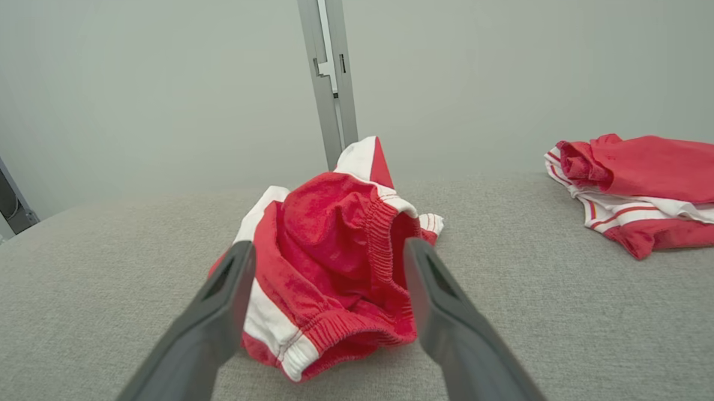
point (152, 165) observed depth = 36.4 inches
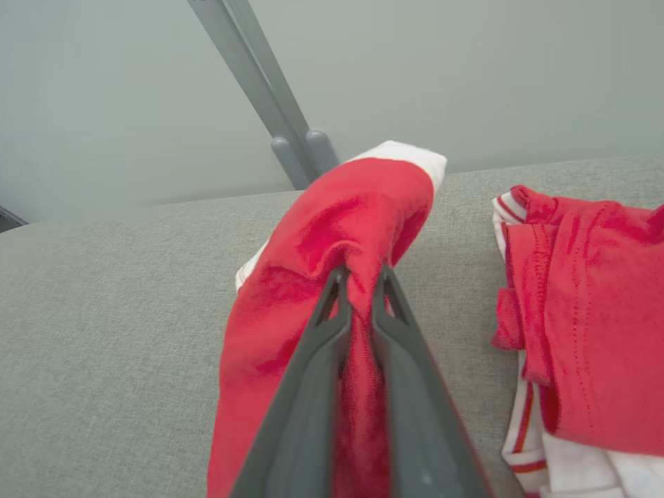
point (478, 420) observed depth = 6.7 inches
